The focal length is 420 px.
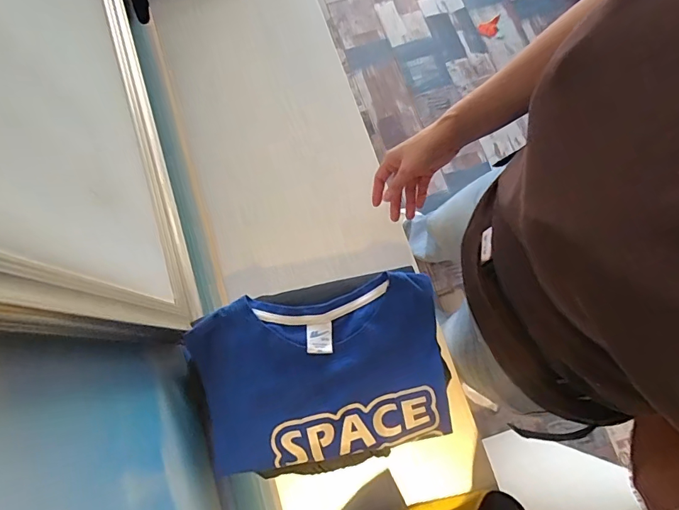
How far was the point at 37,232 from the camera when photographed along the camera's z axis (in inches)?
12.12

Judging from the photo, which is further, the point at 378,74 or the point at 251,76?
the point at 378,74

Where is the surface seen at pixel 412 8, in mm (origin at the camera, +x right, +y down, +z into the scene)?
(272, -912, 1584)

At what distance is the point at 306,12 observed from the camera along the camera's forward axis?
3.581 feet

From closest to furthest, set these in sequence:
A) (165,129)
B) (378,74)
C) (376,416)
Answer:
1. (376,416)
2. (165,129)
3. (378,74)

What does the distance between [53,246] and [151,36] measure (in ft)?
2.299

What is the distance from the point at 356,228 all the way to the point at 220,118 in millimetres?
638

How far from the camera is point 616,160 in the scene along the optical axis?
222 millimetres

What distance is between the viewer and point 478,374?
0.531 meters

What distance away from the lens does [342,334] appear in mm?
475

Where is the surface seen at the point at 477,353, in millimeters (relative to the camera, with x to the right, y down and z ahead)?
(177, 126, 536)

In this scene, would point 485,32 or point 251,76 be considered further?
point 485,32

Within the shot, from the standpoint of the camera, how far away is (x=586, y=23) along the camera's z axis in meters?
0.254

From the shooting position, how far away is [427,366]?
47.6 centimetres

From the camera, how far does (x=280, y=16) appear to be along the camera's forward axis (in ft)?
3.403

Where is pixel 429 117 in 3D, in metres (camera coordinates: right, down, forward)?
(0.313, -0.475, 1.470)

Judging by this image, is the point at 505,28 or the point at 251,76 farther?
the point at 505,28

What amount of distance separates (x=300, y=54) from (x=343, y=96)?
279 millimetres

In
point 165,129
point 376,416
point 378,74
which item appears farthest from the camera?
point 378,74

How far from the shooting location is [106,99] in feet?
2.474

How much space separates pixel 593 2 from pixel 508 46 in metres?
1.215

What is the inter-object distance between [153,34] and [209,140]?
14.76 inches

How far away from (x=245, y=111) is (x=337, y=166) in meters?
0.454
